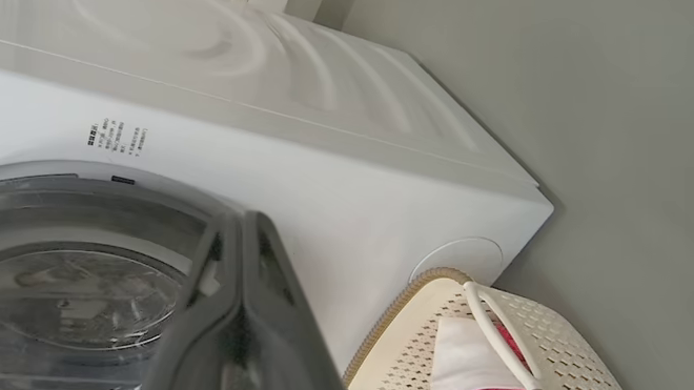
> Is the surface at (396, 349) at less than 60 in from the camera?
yes
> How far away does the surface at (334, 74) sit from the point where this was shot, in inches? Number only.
27.1
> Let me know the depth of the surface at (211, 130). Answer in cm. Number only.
43.6
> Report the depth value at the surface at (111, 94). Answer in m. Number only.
0.398
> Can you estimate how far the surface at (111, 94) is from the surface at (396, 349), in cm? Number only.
44.9
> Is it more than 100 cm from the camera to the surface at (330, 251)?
no
